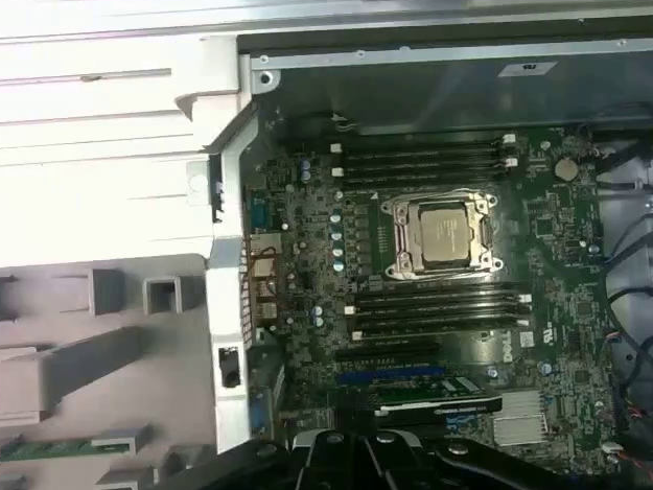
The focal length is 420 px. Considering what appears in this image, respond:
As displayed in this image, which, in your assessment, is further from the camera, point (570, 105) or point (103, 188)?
point (103, 188)

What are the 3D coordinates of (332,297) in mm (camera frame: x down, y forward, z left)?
(45, 355, -5)

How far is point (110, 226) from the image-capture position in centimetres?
37.2

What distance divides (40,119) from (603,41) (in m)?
0.438

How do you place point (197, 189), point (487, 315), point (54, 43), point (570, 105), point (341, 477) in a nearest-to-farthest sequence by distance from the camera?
point (341, 477), point (197, 189), point (570, 105), point (487, 315), point (54, 43)

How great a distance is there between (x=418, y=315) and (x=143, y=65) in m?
0.335

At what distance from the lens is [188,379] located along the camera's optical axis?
361 mm

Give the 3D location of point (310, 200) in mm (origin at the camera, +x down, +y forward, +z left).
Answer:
(-39, 359, 14)

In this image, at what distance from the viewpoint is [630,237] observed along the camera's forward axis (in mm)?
360

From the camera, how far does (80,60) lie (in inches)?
14.89

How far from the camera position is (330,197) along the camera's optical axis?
35.9 cm

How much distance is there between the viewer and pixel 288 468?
0.354ft

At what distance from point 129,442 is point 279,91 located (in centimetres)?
30.1

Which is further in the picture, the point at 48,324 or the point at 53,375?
the point at 48,324

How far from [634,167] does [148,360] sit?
460 mm

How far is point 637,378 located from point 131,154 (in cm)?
49.1

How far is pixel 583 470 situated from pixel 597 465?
0.013 m

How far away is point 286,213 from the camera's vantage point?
35.8 cm

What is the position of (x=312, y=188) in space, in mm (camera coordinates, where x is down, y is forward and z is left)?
(-49, 359, 12)

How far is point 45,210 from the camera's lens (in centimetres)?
37.1

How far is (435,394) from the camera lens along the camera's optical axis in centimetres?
29.6

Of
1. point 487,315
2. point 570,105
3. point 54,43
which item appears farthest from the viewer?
point 54,43

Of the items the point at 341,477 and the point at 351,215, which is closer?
the point at 341,477
